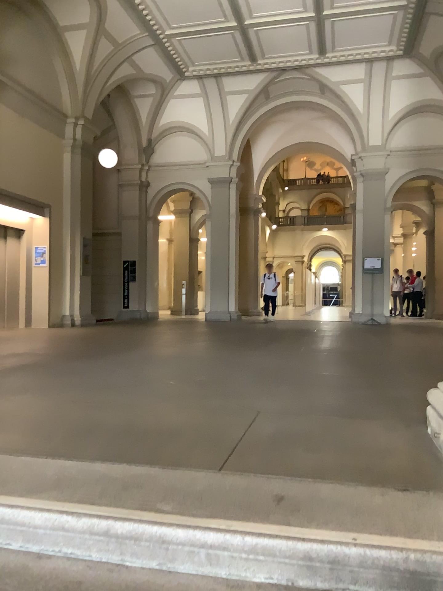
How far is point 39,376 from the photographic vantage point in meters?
4.01

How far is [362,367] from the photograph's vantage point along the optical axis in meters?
4.45

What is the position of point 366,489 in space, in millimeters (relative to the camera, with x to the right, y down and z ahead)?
(495, 678, 1669)

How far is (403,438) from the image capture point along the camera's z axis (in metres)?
2.26

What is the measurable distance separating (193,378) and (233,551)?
8.33 feet

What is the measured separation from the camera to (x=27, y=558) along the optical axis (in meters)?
1.48

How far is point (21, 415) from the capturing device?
8.75ft

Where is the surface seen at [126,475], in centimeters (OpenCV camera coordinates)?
(-34, 67, 178)

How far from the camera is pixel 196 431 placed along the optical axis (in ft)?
7.73

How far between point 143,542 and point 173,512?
121mm

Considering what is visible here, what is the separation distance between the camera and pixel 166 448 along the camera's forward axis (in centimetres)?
210

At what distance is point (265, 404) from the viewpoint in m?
2.99

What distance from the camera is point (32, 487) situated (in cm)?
165

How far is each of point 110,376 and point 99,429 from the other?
166 cm

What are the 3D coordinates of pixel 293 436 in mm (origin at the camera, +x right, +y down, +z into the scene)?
(339, 688, 2305)

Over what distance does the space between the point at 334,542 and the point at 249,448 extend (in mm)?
812

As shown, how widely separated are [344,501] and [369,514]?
10 cm
